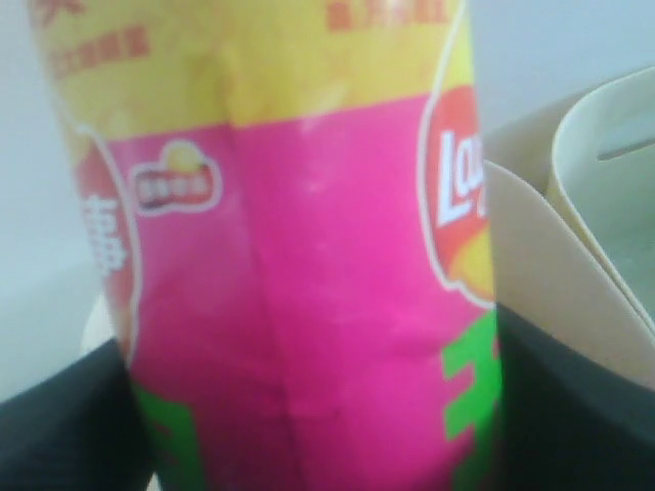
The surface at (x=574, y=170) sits 0.233 m from the camera.
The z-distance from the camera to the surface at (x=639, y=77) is 0.214 m.
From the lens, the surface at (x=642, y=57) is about 0.216 m away.
